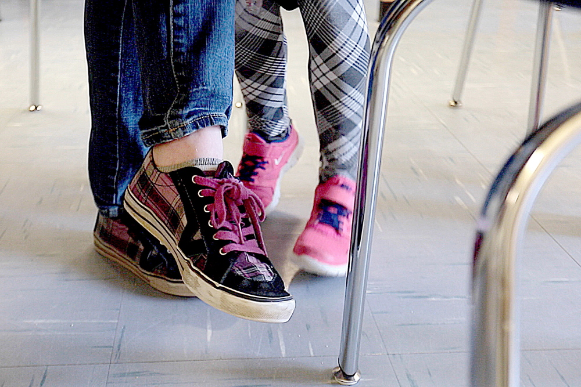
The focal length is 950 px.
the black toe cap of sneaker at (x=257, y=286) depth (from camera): 104.5 cm
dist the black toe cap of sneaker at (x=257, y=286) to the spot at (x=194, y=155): 17.1 cm
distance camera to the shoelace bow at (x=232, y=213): 109.1 cm
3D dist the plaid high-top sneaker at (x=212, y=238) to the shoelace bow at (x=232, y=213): 3.8 cm
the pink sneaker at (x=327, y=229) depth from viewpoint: 124.7 cm
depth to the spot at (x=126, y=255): 122.4 cm
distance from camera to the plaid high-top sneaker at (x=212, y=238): 107.9 cm
